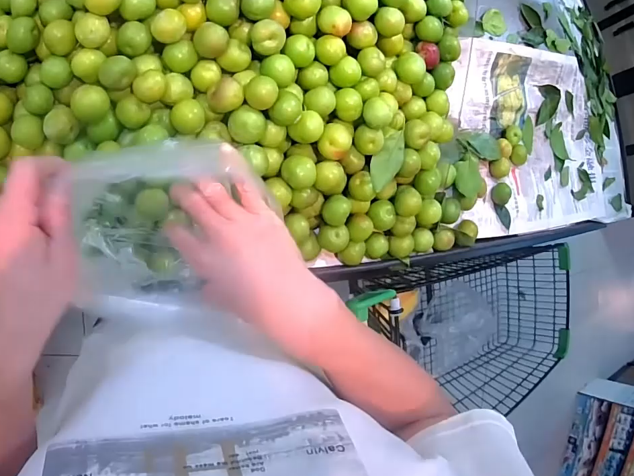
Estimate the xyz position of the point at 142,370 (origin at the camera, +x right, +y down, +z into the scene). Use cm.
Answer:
(-12.9, 10.8, 29.3)

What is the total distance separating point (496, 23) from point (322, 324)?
62.8 centimetres

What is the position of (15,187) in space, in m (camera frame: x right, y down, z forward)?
(-0.171, -0.025, 0.191)

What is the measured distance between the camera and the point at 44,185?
0.702 ft

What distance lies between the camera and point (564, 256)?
1.112m

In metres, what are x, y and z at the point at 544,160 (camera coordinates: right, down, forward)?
(0.489, -0.137, 0.771)

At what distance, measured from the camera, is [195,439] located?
9.20 inches

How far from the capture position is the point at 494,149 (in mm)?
697

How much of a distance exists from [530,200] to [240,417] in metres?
0.693

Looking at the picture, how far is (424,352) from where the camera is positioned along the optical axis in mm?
1316

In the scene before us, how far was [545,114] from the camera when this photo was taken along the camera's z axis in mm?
750

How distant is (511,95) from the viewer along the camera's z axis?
0.708 m

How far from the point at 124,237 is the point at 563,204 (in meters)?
0.849

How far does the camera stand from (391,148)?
1.681 feet

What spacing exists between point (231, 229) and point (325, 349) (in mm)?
124

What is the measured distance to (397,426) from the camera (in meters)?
0.366

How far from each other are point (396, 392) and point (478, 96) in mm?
541
